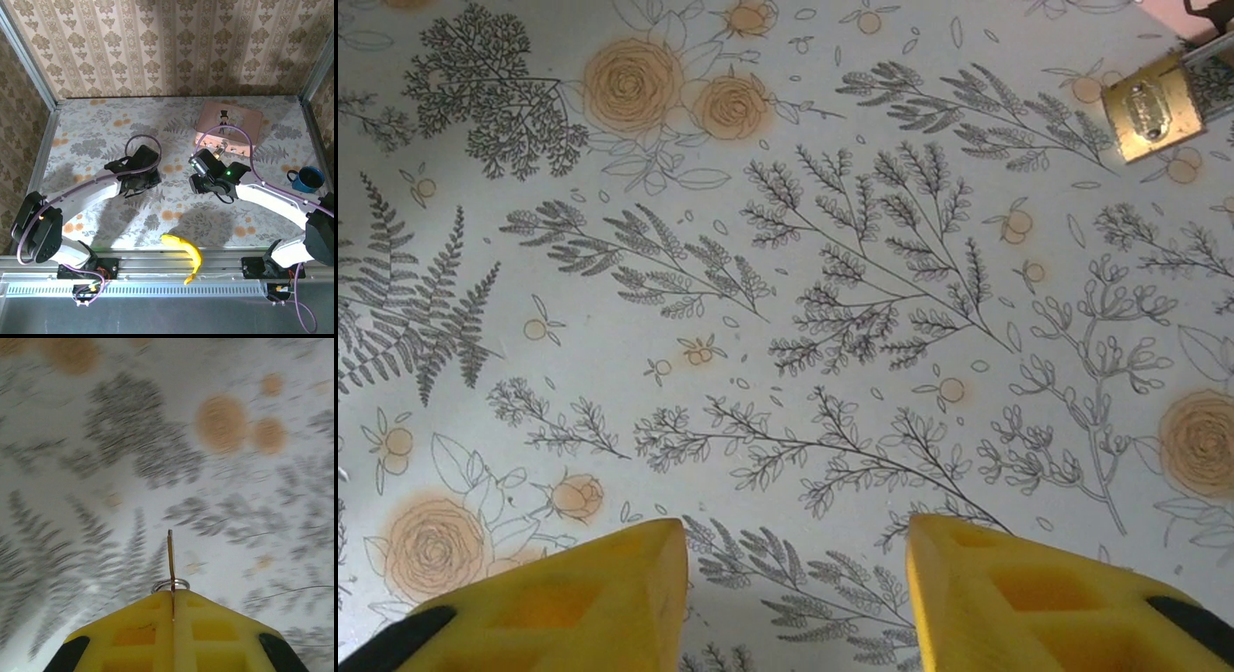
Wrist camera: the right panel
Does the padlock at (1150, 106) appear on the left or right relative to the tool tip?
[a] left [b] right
b
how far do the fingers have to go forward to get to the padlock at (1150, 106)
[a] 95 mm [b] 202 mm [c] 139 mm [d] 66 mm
c
